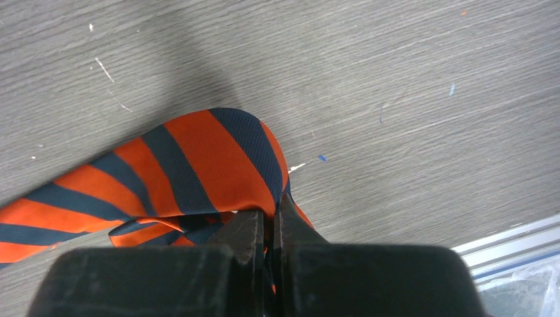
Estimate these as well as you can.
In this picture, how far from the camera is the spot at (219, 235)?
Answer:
about 3.4 in
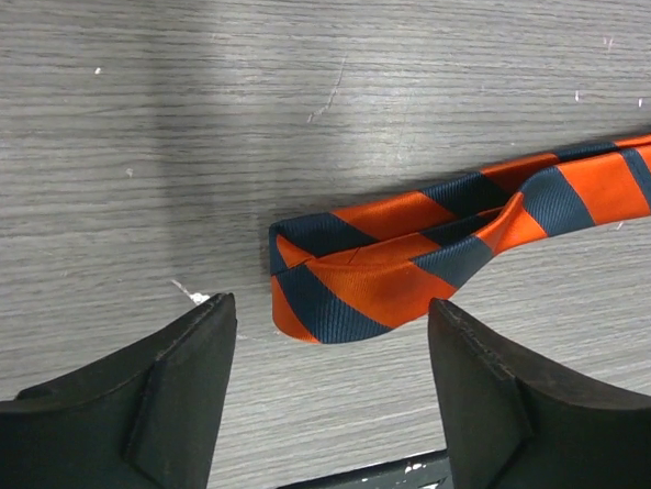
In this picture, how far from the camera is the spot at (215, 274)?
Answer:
about 6.8 in
